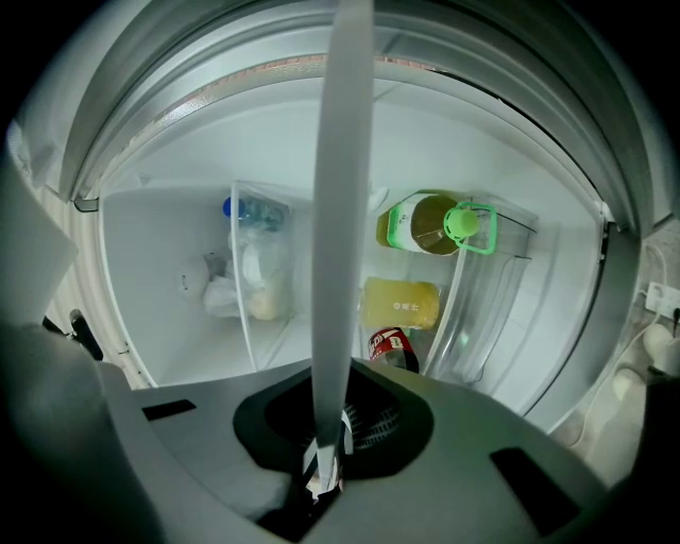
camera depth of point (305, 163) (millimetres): 177
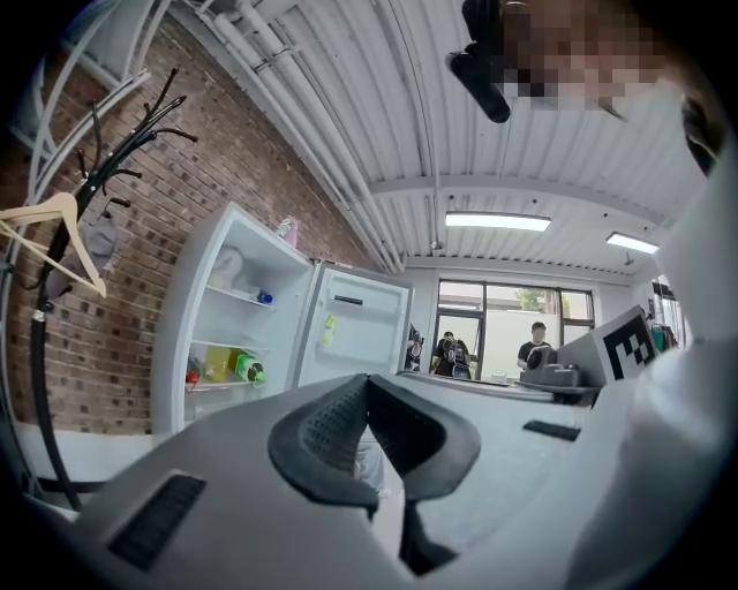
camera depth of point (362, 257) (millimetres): 2712
